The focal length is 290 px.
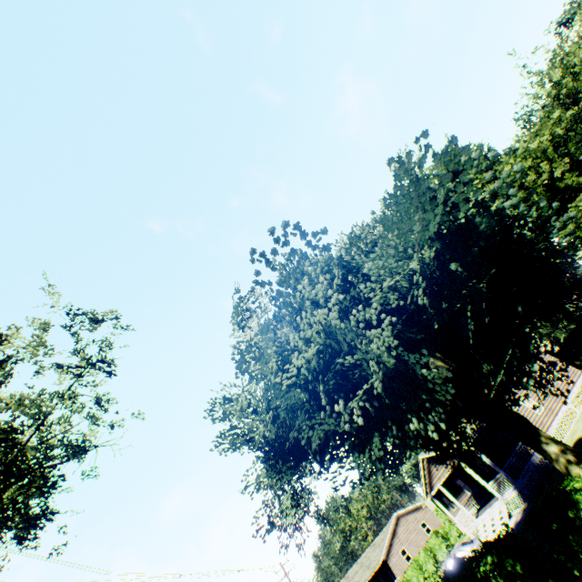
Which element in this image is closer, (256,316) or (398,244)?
(398,244)

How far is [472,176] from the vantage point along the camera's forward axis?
33.8m

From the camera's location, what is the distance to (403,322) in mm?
9086

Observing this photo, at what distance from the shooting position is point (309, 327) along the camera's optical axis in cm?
834

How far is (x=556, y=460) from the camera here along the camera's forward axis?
8.61 metres

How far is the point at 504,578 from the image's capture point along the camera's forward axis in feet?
32.6

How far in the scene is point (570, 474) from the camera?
841 cm

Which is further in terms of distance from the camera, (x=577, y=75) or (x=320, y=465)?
(x=577, y=75)

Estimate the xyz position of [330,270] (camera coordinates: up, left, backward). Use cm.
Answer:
(66, -128, -941)

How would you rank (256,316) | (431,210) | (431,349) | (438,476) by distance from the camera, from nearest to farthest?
(431,210) < (431,349) < (256,316) < (438,476)

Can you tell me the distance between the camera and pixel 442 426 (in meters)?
6.14

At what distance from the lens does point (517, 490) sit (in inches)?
792

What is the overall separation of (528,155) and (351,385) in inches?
1483

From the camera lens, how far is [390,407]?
23.0 feet

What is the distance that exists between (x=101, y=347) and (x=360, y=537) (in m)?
87.2

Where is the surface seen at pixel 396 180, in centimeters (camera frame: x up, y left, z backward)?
(242, -230, -637)

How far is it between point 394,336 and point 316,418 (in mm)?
3448

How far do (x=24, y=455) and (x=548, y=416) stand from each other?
3362cm

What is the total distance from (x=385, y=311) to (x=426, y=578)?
130ft

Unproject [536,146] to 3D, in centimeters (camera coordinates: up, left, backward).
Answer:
(1509, -2566, -3047)

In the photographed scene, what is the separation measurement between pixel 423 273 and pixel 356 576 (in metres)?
52.5

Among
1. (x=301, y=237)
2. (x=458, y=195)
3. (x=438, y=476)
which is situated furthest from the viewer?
(x=438, y=476)

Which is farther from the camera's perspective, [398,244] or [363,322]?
[363,322]
